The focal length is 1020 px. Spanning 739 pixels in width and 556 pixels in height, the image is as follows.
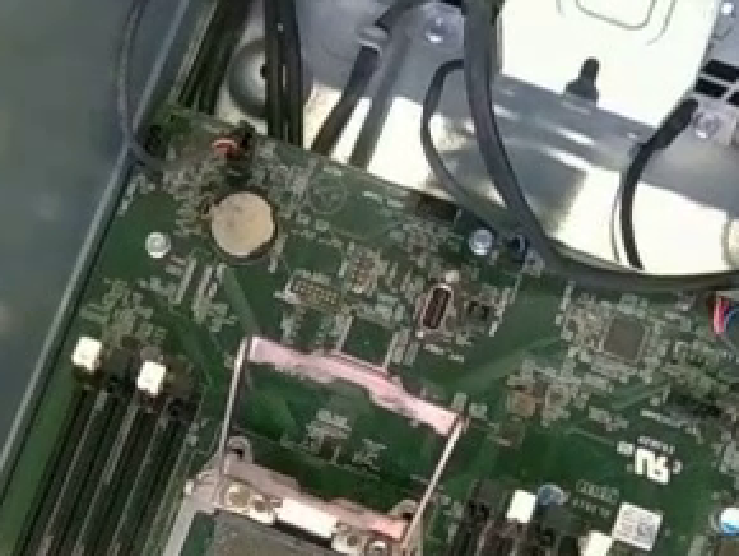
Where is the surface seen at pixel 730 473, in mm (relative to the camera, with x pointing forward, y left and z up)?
(306, -110, -60)

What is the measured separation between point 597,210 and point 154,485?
16.6cm

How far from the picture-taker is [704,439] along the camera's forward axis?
30.8cm

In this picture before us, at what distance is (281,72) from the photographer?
1.120 ft

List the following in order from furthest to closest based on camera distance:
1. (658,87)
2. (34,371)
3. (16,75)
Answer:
(34,371) > (658,87) > (16,75)

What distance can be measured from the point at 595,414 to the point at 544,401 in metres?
0.016

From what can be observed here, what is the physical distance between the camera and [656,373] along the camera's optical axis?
0.312m

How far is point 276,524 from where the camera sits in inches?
11.75

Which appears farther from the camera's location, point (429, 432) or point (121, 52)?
point (429, 432)

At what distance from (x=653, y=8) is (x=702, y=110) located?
0.331 feet

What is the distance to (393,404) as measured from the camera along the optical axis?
1.014 ft

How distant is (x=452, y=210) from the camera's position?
1.056 feet

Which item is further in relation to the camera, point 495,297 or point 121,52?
point 495,297

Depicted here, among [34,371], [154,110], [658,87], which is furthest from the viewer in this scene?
[154,110]

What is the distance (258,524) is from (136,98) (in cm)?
13.3

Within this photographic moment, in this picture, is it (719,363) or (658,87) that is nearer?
(658,87)

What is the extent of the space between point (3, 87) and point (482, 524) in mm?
178

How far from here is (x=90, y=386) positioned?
304 millimetres

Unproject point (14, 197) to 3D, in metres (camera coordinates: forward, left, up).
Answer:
(0.246, 0.086, 0.019)

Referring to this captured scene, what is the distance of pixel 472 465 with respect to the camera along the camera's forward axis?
12.05 inches

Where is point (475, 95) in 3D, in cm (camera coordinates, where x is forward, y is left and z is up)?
(26.1, -2.6, 4.5)

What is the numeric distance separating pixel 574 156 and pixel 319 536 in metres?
0.148

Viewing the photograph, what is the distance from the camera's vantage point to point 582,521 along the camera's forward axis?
29.6 centimetres
